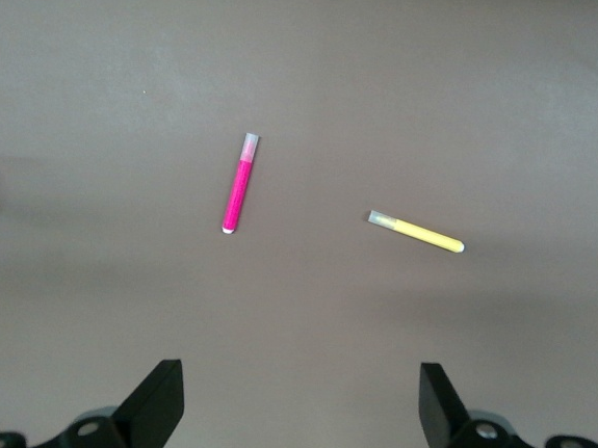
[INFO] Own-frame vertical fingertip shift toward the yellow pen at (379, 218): Up
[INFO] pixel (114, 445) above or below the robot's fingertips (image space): Below
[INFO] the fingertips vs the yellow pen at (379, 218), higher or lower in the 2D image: Lower
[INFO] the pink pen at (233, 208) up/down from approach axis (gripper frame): Up 4 cm
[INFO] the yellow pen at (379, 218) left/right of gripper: Right
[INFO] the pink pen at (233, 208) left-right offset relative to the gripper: Left 11 cm
